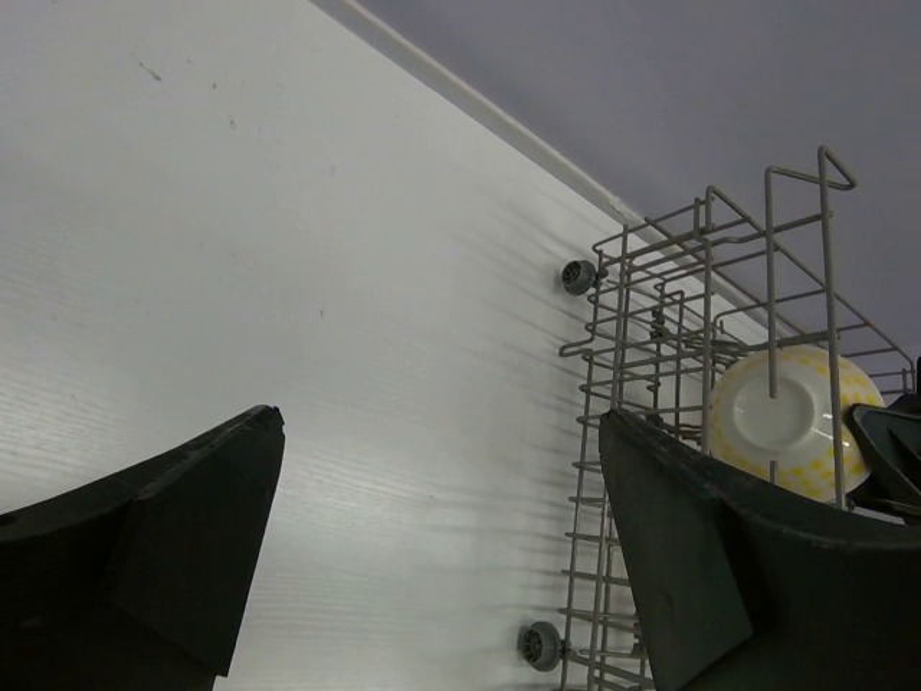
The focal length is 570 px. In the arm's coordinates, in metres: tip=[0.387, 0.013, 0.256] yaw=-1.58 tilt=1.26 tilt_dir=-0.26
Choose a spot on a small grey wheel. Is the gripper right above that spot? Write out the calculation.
Small grey wheel: pixel (541, 644)
Going straight down, the gripper lands at: (209, 473)
Gap right in the picture: about 0.249 m
Gap up in the picture: about -0.122 m
Picture right, in the arm's axes = (cos(yaw), sin(yaw)) = (cos(-1.58), sin(-1.58)) = (-0.009, -1.000)
Picture up, in the arm's axes = (-sin(yaw), cos(yaw)) = (1.000, -0.009)
Move = gap right * picture right + gap up * picture up = 0.249 * (-0.009, -1.000) + (-0.122) * (1.000, -0.009) = (-0.124, -0.248) m
New position = tip + move = (0.387, 0.013) + (-0.124, -0.248) = (0.263, -0.235) m
Length of the move = sqrt((-0.124)^2 + (-0.248)^2) = 0.277 m
Lined up (within 0.02 m)? 0.277 >= 0.02, so no
